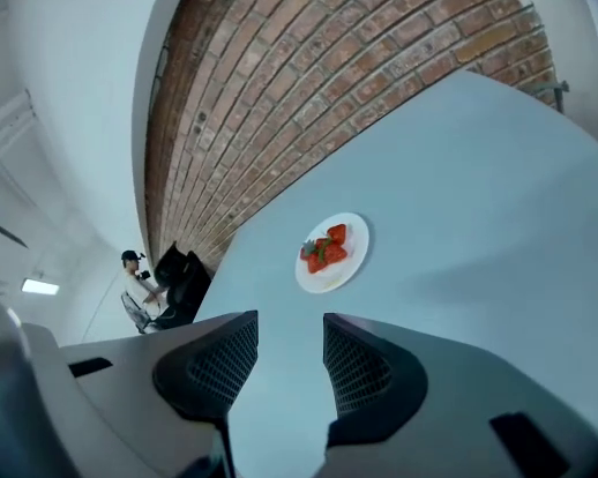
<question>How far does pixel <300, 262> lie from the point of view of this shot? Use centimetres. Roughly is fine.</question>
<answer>Around 34 centimetres.</answer>
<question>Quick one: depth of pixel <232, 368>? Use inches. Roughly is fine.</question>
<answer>Around 3 inches.</answer>
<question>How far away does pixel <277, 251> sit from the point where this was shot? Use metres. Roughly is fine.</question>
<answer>Around 0.48 metres.</answer>
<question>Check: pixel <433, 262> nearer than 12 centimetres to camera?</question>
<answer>No.</answer>
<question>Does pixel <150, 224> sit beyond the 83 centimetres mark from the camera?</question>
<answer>Yes.</answer>
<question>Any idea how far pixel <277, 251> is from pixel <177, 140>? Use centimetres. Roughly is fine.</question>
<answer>Around 69 centimetres.</answer>
